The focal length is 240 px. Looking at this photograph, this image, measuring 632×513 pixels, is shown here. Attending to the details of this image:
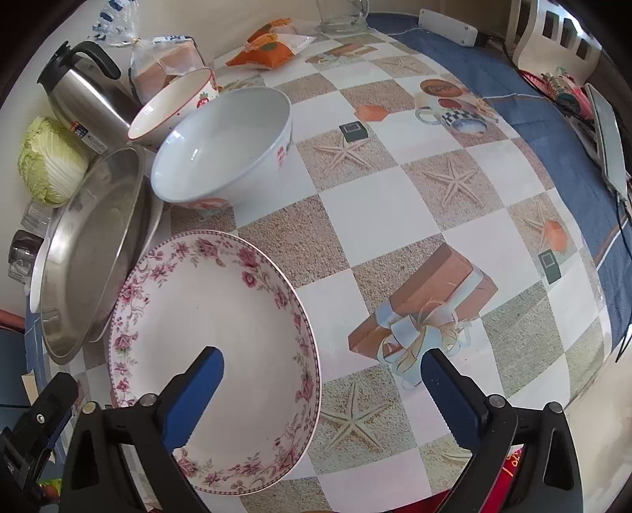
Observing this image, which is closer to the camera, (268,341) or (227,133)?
(268,341)

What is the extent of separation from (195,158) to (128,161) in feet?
0.308

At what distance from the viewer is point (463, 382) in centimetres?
7.2

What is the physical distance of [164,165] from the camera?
0.479ft

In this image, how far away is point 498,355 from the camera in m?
0.119

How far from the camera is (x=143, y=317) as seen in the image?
0.160 meters

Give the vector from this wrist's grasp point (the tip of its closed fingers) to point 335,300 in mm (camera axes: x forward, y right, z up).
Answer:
(18, 8, 23)

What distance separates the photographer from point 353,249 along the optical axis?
0.153 m

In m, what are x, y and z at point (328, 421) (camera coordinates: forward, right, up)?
(0.129, 0.005, -0.087)

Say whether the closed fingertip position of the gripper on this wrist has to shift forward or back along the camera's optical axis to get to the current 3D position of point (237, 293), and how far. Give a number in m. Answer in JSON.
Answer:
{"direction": "forward", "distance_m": 0.024}

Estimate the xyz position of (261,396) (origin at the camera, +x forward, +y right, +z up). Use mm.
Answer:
(136, -37, -74)

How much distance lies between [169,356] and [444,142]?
0.281m

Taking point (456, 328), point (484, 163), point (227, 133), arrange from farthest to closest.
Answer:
1. point (227, 133)
2. point (484, 163)
3. point (456, 328)

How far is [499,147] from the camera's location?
5.98 inches

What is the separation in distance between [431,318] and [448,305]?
0.014m

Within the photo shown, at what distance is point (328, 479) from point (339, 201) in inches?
7.45

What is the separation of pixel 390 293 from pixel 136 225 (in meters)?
0.183

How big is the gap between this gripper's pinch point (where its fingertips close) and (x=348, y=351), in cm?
1.9

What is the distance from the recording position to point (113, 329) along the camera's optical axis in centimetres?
14.3

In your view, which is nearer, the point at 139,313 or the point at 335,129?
the point at 139,313

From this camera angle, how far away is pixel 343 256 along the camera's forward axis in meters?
0.154

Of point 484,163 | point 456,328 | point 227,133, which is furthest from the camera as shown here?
point 227,133

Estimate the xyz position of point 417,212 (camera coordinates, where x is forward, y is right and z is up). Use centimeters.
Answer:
(15.2, 6.6, 4.5)

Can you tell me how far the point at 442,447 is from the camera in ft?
0.362

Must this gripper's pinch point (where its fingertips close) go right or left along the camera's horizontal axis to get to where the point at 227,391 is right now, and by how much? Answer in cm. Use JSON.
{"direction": "left", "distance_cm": 6.2}

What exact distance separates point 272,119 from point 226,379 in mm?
189
